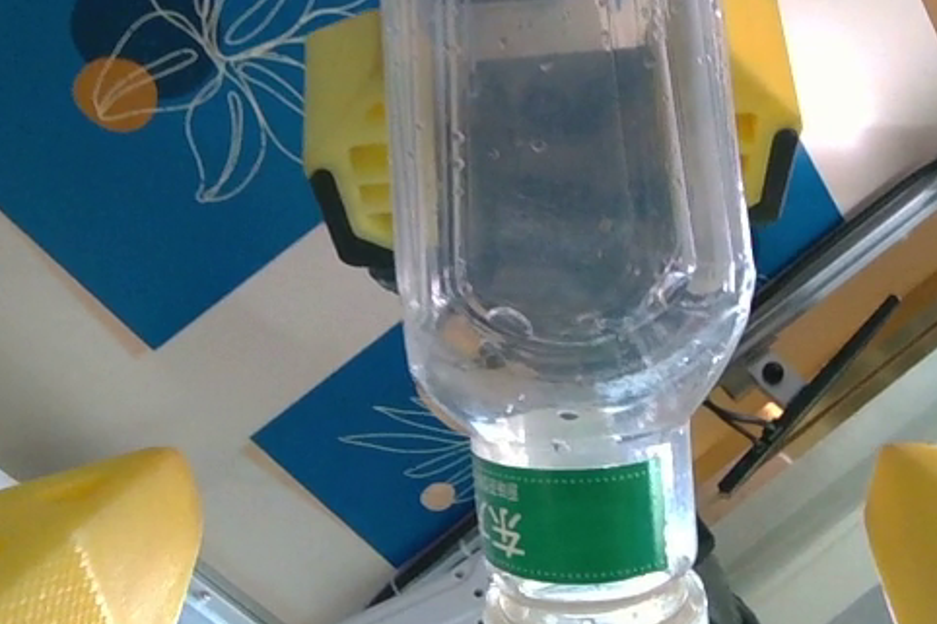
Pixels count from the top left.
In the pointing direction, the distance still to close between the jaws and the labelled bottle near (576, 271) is 2.9 centimeters.
